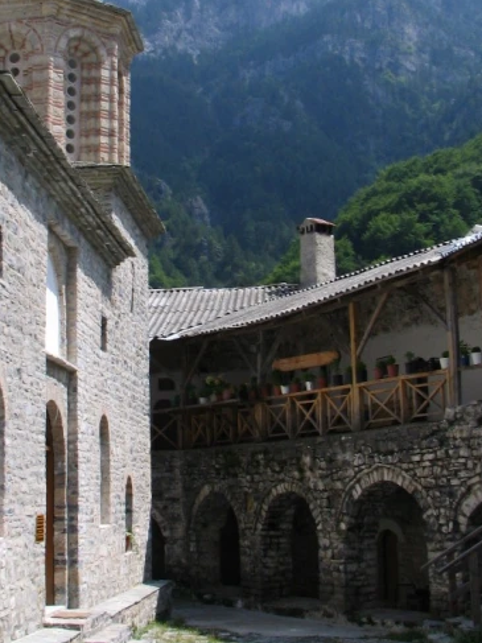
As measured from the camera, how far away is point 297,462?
18.2m

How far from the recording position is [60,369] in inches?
493

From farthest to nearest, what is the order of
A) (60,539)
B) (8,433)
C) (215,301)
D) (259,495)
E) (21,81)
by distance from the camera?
(215,301) > (259,495) > (21,81) > (60,539) > (8,433)

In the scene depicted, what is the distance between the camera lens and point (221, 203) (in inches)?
3070

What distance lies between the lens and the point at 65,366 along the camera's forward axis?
12.6 metres

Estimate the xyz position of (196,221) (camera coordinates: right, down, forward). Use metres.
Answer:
(-3.38, -7.57, 74.58)

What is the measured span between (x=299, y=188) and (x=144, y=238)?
59836 mm

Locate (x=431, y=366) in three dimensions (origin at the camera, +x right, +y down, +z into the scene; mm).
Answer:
(3135, 735, 16632)

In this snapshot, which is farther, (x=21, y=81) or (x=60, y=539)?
(x=21, y=81)

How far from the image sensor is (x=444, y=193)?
4799 cm

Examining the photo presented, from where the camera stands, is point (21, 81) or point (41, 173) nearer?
point (41, 173)

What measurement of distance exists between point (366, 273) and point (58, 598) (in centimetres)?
939

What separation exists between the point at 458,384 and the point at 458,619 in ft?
13.1

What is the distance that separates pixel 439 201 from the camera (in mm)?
48125

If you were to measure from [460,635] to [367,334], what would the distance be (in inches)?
226

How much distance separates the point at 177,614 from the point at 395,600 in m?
4.28

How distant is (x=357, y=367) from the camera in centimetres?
1715

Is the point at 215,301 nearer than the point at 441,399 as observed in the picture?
No

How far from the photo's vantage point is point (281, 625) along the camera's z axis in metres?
16.4

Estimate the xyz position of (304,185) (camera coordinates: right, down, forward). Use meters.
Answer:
(4.94, -10.61, 77.38)

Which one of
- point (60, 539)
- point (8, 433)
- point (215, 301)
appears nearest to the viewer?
point (8, 433)

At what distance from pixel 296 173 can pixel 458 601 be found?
2612 inches

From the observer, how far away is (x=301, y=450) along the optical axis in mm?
18089
